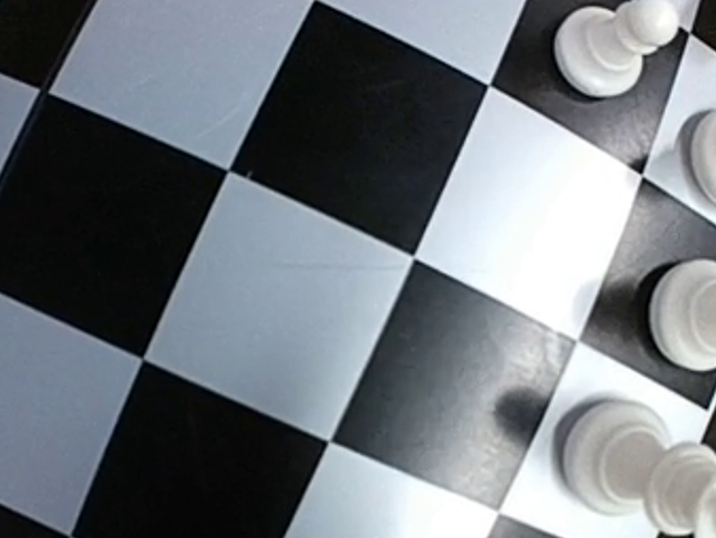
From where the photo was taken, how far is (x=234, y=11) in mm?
110

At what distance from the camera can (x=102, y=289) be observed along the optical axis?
0.347ft

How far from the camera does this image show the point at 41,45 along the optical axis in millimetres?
105

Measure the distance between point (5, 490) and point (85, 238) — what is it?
0.139 feet

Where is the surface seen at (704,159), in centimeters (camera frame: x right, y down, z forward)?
(6.2, -2.0, 12.0)

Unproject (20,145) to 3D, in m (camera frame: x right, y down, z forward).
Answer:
(-0.052, -0.020, 0.104)

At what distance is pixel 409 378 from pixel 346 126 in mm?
41

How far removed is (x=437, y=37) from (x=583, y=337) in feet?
0.18

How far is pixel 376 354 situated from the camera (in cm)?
11.3

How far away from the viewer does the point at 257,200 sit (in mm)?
110

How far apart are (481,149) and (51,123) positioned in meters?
0.07

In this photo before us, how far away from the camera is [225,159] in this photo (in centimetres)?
10.9

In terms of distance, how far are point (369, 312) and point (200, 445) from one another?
3.3 centimetres

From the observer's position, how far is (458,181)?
11.6 cm

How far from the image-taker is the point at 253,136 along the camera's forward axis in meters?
0.11

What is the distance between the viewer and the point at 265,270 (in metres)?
0.11

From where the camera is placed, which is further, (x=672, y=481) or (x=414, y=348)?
(x=414, y=348)

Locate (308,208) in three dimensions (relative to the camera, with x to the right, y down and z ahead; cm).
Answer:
(-0.8, -0.9, 11.1)

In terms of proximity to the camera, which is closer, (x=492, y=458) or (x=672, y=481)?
(x=672, y=481)
